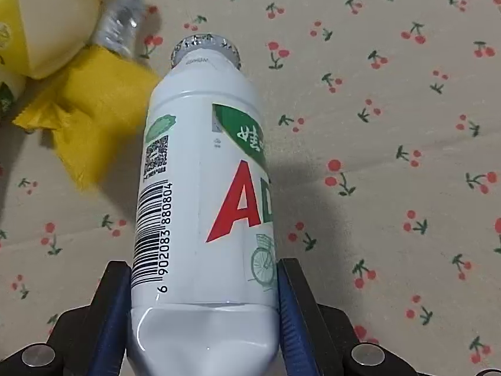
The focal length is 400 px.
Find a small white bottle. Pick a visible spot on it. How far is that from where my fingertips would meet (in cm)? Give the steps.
Where the fingertips would meet: pixel (210, 260), depth: about 12.9 cm
Small white bottle: pixel (203, 286), depth: about 9.5 cm
Forward = object depth - fingertip depth = 9.5 - 12.9 = -3.4 cm
Right of the fingertips: about -0.2 cm
Down from the fingertips: about -0.3 cm
Distance = sqrt(forward^2 + right^2 + down^2) = sqrt((-3.4)^2 + (-0.2)^2 + (-0.3)^2) = 3.4 cm
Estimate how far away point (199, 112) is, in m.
0.118
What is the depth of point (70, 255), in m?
0.200
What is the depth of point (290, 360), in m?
0.088
